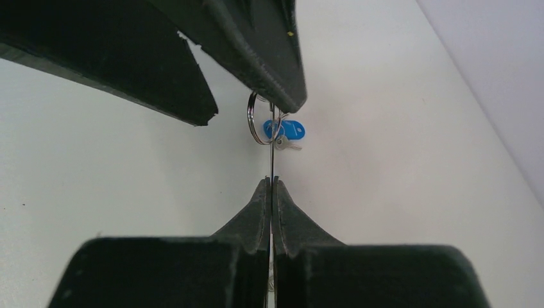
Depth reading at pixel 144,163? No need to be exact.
Roughly 214 mm

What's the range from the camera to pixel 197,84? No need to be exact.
Roughly 115 mm

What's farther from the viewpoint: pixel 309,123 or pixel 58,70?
Pixel 309,123

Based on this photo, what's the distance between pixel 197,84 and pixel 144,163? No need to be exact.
Roughly 126 mm

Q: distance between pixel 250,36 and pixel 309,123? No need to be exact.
Roughly 252 mm

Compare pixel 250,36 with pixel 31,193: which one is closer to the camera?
Pixel 250,36

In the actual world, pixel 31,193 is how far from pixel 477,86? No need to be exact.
Roughly 674 mm

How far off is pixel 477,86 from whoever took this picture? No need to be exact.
Roughly 532 mm

